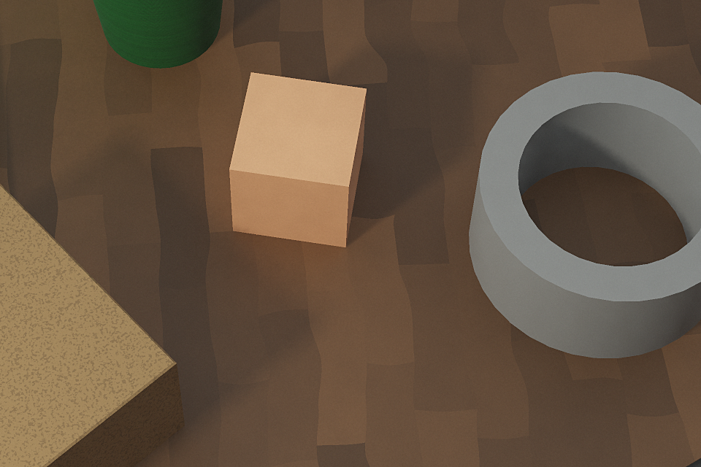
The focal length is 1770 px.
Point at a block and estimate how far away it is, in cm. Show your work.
Pixel: (297, 159)
Opposite edges: (284, 238), (307, 80)
Span in pixels = sqrt((307 - 284)^2 + (238 - 80)^2) = 160 px
Real span: about 6.6 cm
Distance from the camera = focal length * real span / span in pixels = 1770 * 6.6 / 160 = 73.0 cm
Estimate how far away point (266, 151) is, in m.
0.698
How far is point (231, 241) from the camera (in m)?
0.732
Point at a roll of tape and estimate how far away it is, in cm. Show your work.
Pixel: (563, 282)
Opposite edges: (584, 73), (584, 355)
Span in pixels = 355 - 73 = 282 px
Real span: about 11.5 cm
Distance from the camera = focal length * real span / span in pixels = 1770 * 11.5 / 282 = 72.2 cm
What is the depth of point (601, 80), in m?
0.719
